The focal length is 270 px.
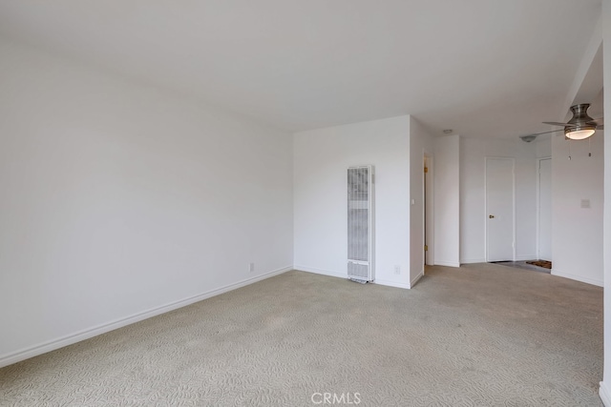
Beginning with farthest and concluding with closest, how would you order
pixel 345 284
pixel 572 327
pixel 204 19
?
pixel 345 284 → pixel 572 327 → pixel 204 19

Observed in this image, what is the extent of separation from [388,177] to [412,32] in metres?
2.25

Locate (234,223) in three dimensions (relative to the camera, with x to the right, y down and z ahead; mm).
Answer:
(-1008, 284, 3787)

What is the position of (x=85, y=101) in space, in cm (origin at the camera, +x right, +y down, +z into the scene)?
(-200, -93, 243)

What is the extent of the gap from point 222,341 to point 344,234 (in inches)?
98.8

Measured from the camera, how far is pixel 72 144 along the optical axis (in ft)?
7.70

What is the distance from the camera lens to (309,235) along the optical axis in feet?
15.4

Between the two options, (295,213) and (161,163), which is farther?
(295,213)

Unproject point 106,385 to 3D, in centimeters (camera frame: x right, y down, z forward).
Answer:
(-135, 124, 181)

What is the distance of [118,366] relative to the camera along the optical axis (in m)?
2.02

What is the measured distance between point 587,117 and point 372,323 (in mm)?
3213

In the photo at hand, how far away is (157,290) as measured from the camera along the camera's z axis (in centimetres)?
294

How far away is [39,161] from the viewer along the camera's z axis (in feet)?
7.14

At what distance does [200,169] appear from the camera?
132 inches

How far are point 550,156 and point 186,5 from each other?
22.0 ft

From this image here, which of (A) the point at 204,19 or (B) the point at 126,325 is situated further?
(B) the point at 126,325

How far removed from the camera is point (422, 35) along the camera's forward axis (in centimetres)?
197

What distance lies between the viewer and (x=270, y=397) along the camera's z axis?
1696 millimetres

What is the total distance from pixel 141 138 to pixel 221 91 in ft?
3.21

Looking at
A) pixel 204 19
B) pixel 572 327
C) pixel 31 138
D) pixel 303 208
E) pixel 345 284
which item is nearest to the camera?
pixel 204 19

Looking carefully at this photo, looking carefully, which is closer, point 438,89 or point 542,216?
point 438,89

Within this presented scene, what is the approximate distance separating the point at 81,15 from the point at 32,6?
26 cm

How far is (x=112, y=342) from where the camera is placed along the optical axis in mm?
2365
